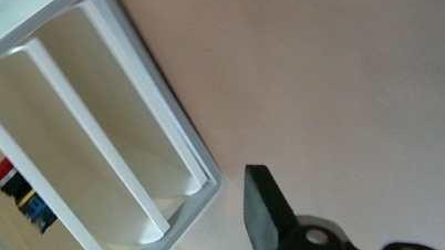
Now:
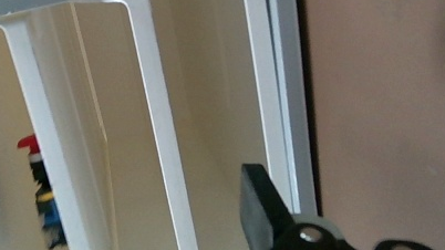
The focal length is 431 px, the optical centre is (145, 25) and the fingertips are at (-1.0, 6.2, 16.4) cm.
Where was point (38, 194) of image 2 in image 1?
[17, 202]
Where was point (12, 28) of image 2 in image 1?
out of view
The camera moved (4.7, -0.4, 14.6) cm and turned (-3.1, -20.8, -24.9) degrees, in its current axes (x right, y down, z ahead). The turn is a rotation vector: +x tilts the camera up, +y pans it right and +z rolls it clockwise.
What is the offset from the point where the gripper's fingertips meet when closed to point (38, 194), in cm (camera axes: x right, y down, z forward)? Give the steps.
Match in image 1: (17, 202)
Lens distortion: small
With the camera's turn undone = (17, 202) rotated by (3.1, 20.8, 24.9) degrees = (121, 133)
Parallax in x = 121 - 38 = 83 px
Pixels from centre = 121 - 145 = -24 px
Depth = (focal length · move right - pixels from centre · move ahead) / parallax = (431 · 4.7 - (-24) · 14.6) / 83 = (2025.7 - (-350.4)) / 83 = 2376.1 / 83 = 28.6 cm
Right of the camera = (x - centre x) · depth / focal length = (38 - 145) · 28.6 / 431 = -7.1 cm
Down from the camera = (y - centre y) · depth / focal length = (194 - 25) · 28.6 / 431 = 11.2 cm
From the fingertips = (right, down, depth) - fingertips = (-7.1, 11.2, 28.6) - (-1.0, 6.2, 16.4) = (-6.1, 5.0, 12.2) cm
Is that point where the fingertips would close? no
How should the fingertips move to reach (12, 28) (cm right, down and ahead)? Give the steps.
Match in image 1: out of view, so can't triangulate
Depth ≈ 22.6 cm
Right of the camera = (x - centre x) · depth / focal length = (12 - 145) · 22.6 / 431 = -7.0 cm
Down from the camera = (y - centre y) · depth / focal length = (28 - 25) · 22.6 / 431 = 0.2 cm
From the fingertips = (right, down, depth) - fingertips = (-7.0, 0.2, 22.6) - (-1.0, 6.2, 16.4) = (-6.0, -6.0, 6.2) cm
Is that point where the fingertips would close? no
